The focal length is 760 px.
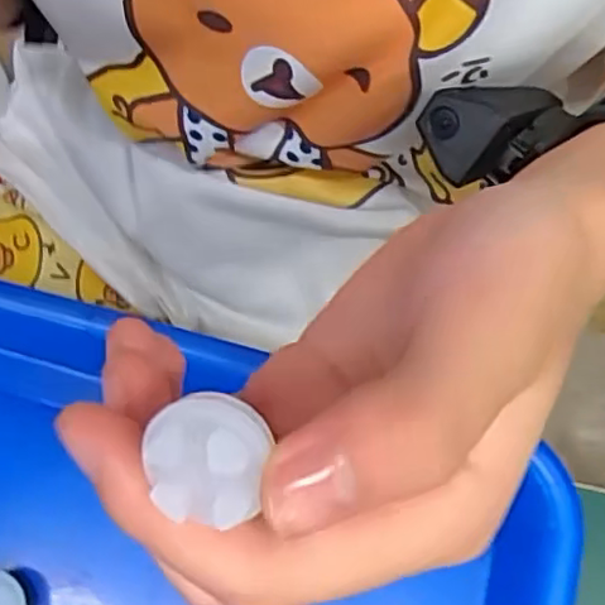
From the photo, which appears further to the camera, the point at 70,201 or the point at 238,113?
the point at 70,201

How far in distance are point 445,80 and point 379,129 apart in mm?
40

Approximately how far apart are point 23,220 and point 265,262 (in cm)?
15.0

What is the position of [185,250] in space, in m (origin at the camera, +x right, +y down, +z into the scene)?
(-0.068, -0.030, 0.437)

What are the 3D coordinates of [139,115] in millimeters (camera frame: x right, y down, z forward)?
(-77, -88, 352)

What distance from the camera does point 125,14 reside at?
0.307 metres

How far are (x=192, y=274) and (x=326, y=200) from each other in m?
0.097

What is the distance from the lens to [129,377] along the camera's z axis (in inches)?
5.37

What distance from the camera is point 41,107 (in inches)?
17.59

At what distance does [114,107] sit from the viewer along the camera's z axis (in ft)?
1.169

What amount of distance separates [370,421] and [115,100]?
0.281m

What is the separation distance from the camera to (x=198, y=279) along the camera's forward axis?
0.447 meters

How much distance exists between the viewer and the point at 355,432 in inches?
4.47

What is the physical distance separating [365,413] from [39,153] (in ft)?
1.278

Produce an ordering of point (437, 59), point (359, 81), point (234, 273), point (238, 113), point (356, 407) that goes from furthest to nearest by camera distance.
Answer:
point (234, 273) > point (238, 113) > point (359, 81) > point (437, 59) > point (356, 407)

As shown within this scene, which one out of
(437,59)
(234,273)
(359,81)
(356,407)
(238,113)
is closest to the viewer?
(356,407)

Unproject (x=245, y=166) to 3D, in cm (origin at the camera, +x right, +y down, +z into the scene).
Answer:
(-3.0, -7.2, 40.0)

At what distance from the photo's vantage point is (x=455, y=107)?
10.65 inches

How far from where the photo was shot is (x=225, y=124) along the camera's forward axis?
33.6 centimetres

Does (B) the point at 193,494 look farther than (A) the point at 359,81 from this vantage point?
No

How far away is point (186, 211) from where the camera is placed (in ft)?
1.387

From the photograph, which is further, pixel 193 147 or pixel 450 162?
pixel 193 147

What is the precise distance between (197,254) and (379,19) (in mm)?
206
